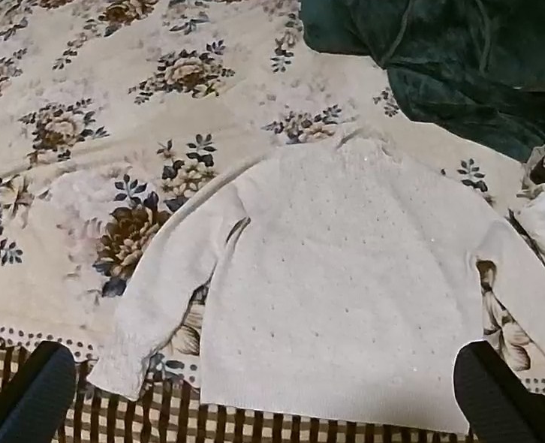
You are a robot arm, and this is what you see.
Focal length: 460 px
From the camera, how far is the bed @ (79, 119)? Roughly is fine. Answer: 0.92 metres.
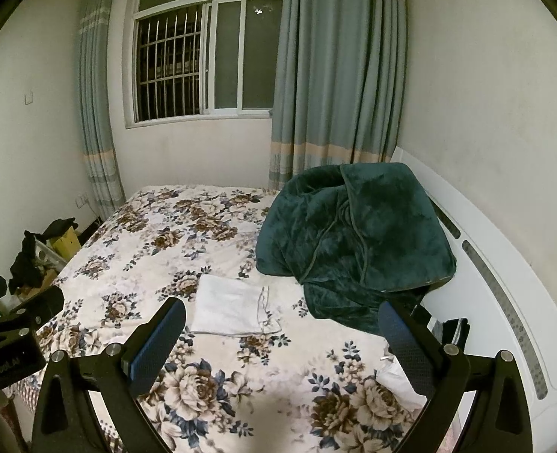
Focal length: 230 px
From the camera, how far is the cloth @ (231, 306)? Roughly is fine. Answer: 0.83 metres.
